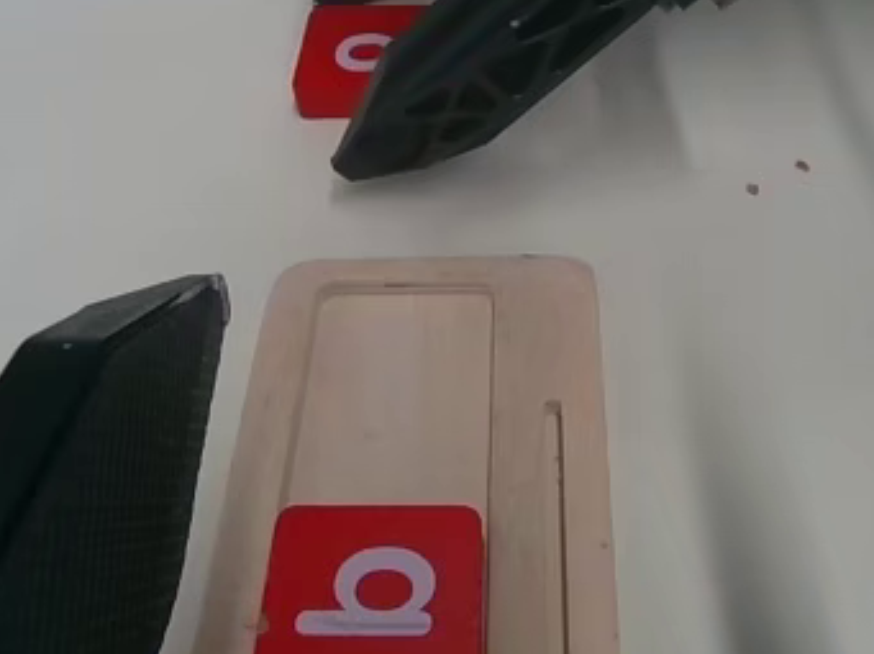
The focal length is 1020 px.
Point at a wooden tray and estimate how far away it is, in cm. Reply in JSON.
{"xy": [416, 383], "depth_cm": 17.7}
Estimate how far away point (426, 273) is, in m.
0.190
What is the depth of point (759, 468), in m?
0.167
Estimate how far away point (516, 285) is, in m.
0.189
